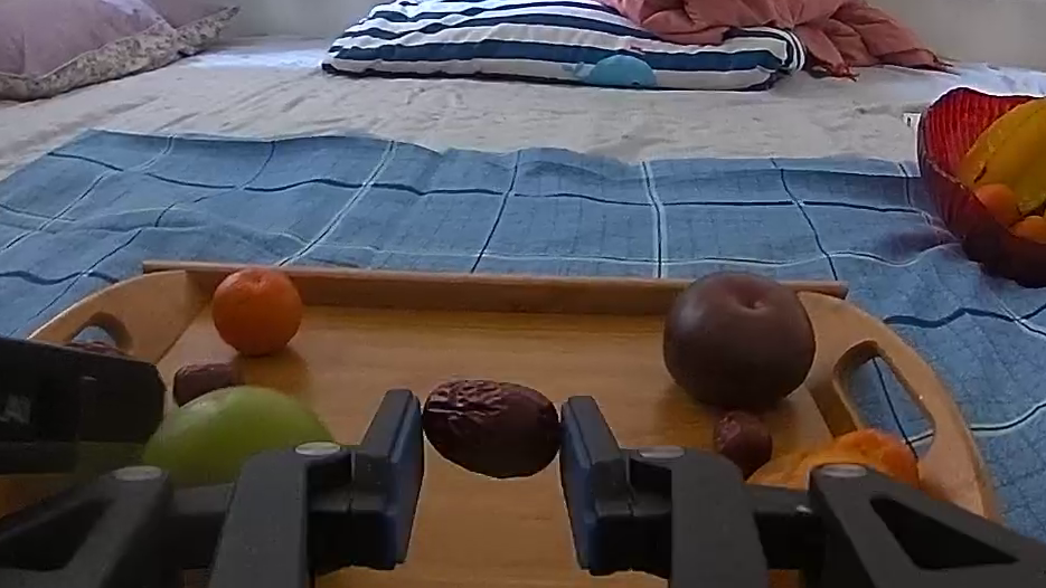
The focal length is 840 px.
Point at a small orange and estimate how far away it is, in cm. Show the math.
Position in the image: (255, 306)
Edge pixels: (211, 311), (302, 311)
Size in the image = 302 - 211 = 91 px
Physical size ≈ 4.2 cm
Depth = focal length · physical size / size in the image = 840 · 4.2 / 91 = 38.8 cm
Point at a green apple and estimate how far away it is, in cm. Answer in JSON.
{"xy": [218, 433], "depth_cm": 21.7}
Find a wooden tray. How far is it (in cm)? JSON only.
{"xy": [491, 559], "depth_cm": 24.7}
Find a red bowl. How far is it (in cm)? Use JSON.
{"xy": [958, 114], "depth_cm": 57.7}
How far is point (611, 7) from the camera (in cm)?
122.5
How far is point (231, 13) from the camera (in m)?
1.71
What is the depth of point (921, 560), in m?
0.07
